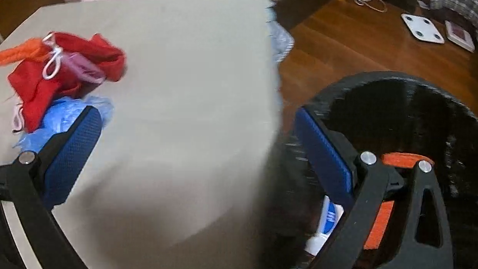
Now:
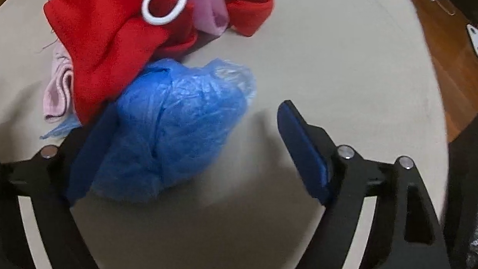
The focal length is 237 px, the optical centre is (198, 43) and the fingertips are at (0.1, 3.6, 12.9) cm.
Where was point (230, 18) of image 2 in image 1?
[104, 72]
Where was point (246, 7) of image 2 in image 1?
[106, 65]
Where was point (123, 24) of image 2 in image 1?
[40, 81]
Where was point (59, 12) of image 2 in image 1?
[15, 79]
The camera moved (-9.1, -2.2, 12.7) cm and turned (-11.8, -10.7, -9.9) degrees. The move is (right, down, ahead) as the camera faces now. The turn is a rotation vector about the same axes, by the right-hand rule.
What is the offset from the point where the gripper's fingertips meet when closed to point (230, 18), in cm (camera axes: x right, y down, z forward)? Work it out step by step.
In image 1: (104, 72)
Lens distortion: too large to triangulate
Depth by eye ~ 17.5 cm
Right of the camera = (x - centre x) * depth / focal length = (230 - 198) * 17.5 / 237 = 2.4 cm
Down from the camera = (y - centre y) * depth / focal length = (18 - 43) * 17.5 / 237 = -1.8 cm
From the fingertips = (right, down, depth) - fingertips = (2.4, -1.8, 17.5) - (0.1, 3.6, 12.9) = (2.3, -5.4, 4.6) cm
Would the fingertips close on that exact spot? no
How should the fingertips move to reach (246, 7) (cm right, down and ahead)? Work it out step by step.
In image 1: (106, 65)
Lens distortion: too large to triangulate
Depth by eye ~ 16.3 cm
Right of the camera = (x - centre x) * depth / focal length = (246 - 198) * 16.3 / 237 = 3.3 cm
Down from the camera = (y - centre y) * depth / focal length = (7 - 43) * 16.3 / 237 = -2.5 cm
From the fingertips = (right, down, depth) - fingertips = (3.3, -2.5, 16.3) - (0.1, 3.6, 12.9) = (3.2, -6.1, 3.4) cm
Would the fingertips close on that exact spot? no
